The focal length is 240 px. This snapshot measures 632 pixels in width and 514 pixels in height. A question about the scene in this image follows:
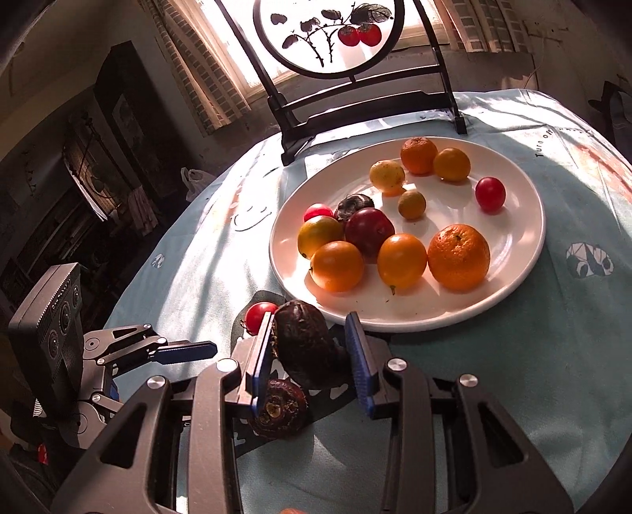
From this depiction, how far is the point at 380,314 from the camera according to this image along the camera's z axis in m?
0.159

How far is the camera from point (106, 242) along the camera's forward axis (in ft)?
8.119

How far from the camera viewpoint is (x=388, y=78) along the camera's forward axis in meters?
0.336

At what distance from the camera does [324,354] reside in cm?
9.3

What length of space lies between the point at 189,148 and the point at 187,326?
1.613 meters

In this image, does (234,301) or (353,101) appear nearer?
(234,301)

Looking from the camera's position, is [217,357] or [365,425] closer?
[365,425]

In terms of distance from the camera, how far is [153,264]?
41.3cm

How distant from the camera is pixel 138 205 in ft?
5.226

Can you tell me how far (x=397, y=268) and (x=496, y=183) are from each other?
0.414ft

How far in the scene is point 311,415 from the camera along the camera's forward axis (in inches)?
5.41

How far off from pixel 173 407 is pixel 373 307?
13.9 centimetres

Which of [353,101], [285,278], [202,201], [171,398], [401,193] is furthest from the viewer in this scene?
[353,101]

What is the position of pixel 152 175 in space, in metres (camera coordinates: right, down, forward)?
(-1.200, -0.618, 1.460)

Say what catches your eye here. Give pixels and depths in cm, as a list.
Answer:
- white oval plate (505, 263): 13.3 cm

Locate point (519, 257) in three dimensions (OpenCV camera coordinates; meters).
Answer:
(0.139, 0.000, 0.119)

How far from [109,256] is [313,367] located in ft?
11.622

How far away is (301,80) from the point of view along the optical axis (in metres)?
0.908
